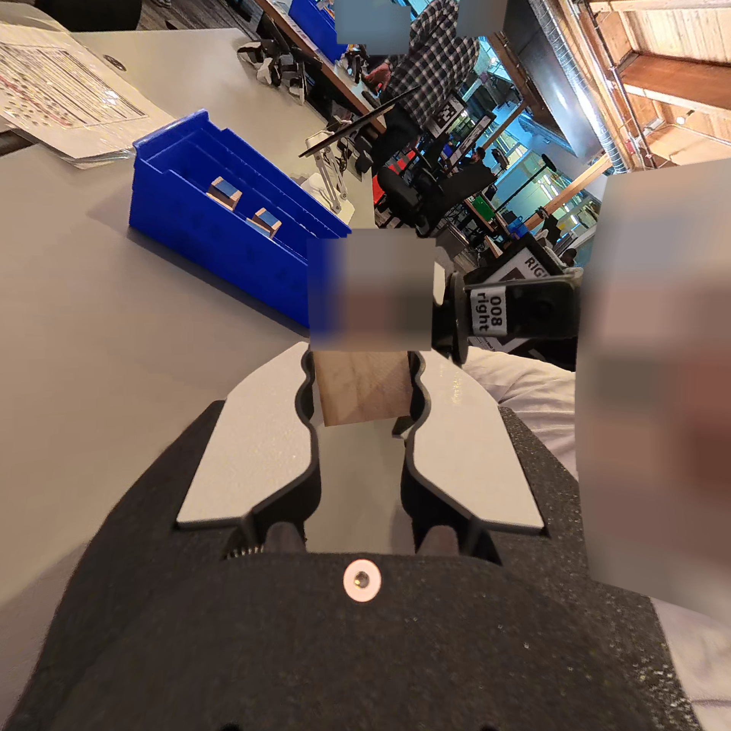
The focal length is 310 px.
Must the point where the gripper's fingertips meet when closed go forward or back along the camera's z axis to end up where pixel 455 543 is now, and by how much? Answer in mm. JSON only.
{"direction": "back", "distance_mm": 86}

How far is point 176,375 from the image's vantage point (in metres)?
0.315

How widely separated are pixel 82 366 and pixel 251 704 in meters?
0.328

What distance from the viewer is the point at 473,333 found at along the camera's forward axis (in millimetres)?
272

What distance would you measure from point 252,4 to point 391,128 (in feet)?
15.225

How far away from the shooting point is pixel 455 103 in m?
2.332

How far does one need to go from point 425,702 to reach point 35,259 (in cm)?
42.6

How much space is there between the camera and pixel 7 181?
308mm

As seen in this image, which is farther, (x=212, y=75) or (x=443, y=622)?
(x=212, y=75)

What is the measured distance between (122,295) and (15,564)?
0.242m

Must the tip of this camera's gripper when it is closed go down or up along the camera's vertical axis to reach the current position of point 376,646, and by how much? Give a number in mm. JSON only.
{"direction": "down", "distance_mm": 47}

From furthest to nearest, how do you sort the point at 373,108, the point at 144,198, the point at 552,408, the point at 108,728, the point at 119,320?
the point at 373,108
the point at 552,408
the point at 144,198
the point at 119,320
the point at 108,728

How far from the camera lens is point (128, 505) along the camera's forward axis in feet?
0.208

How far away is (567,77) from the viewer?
463.5cm

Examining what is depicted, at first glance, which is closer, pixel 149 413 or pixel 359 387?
pixel 359 387

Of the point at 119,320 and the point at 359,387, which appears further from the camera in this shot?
the point at 119,320

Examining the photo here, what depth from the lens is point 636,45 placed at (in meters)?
4.396

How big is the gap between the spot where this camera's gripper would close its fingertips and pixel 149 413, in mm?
245

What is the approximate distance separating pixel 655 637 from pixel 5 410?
13.77 inches

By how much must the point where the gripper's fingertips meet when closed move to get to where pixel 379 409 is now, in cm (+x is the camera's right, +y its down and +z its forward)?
(0.7, 2.6, -1.8)

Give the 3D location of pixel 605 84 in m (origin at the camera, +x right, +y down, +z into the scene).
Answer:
(3.577, -4.184, 4.563)

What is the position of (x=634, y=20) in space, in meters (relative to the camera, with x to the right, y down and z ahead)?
(3.558, -4.565, 4.056)

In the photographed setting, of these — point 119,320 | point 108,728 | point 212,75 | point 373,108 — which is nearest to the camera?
point 108,728

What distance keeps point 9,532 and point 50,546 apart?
0.023 metres

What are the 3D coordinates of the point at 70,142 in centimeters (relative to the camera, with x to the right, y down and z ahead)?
(-36.7, -27.7, 38.2)

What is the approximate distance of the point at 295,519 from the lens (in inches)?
2.87

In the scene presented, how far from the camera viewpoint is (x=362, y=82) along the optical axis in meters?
2.053
